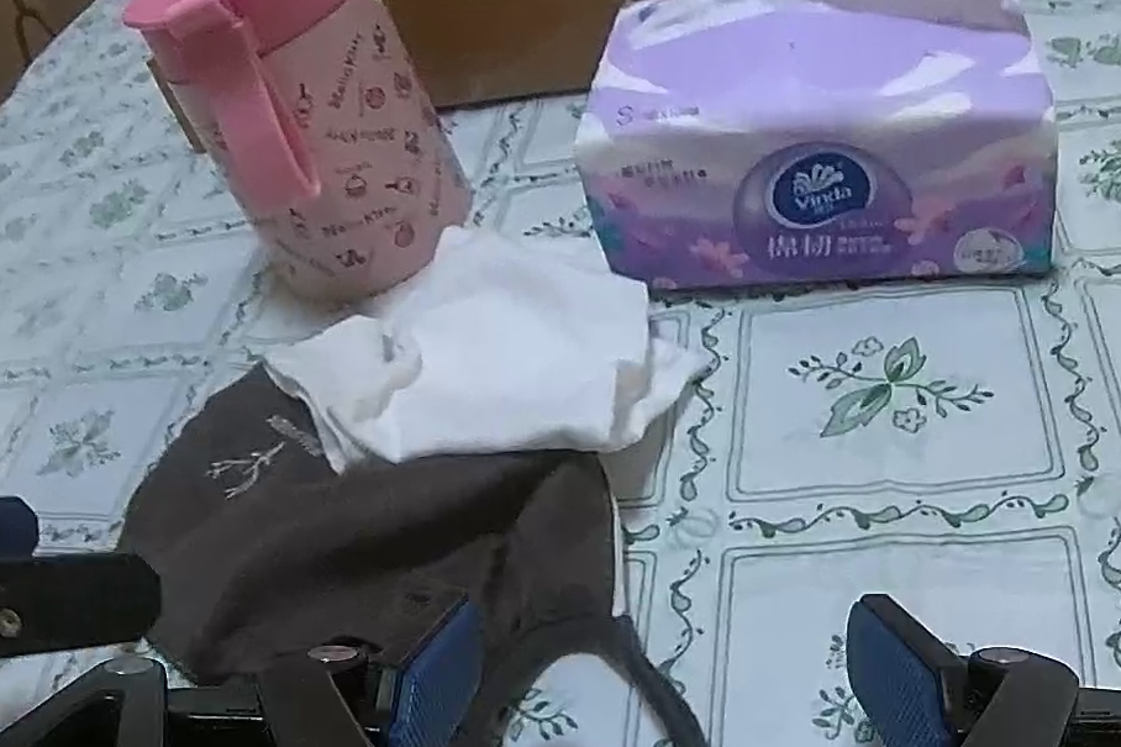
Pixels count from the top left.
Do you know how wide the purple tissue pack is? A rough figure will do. Approximately 3 in.
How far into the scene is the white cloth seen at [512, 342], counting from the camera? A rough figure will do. It's roughly 10 in from the lens.
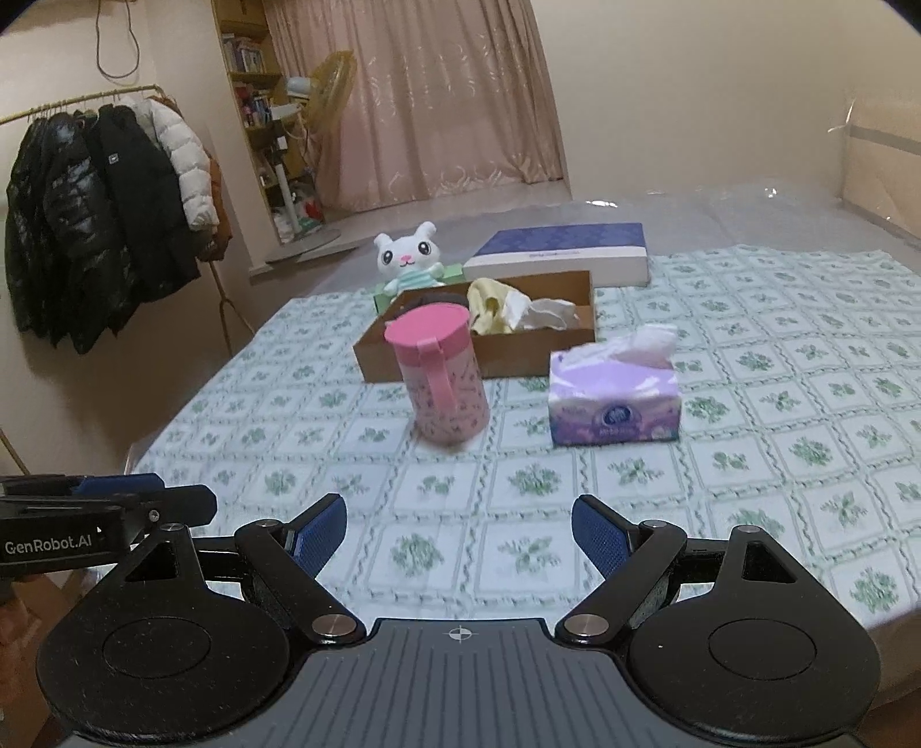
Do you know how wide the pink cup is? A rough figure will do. Approximately 3 in.
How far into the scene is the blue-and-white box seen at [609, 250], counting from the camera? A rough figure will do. It's roughly 29 in from the lens.
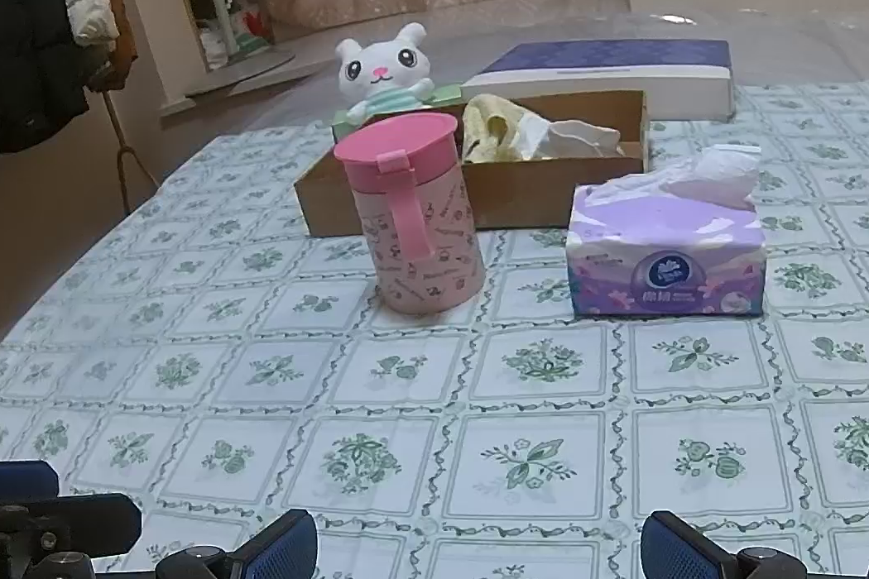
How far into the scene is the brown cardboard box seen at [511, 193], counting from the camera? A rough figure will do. It's roughly 21 in from the lens.
